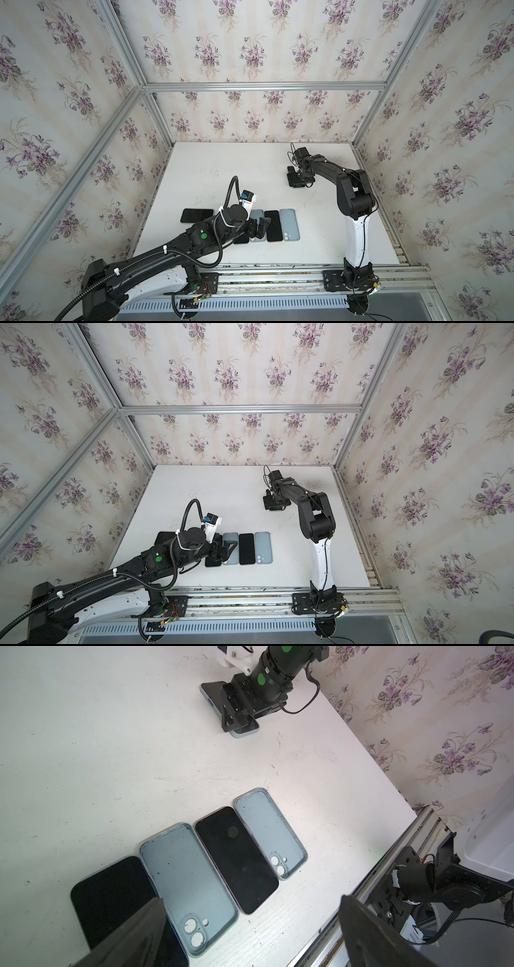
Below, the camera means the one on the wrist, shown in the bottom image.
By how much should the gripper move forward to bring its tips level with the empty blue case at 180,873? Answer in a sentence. Along where the gripper points, the separation between its tips and the empty blue case at 180,873 is 11.9 cm.
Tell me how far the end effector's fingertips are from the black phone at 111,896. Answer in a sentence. The gap from the gripper tips to the black phone at 111,896 is around 20.3 cm.
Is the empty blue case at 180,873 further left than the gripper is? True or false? True.
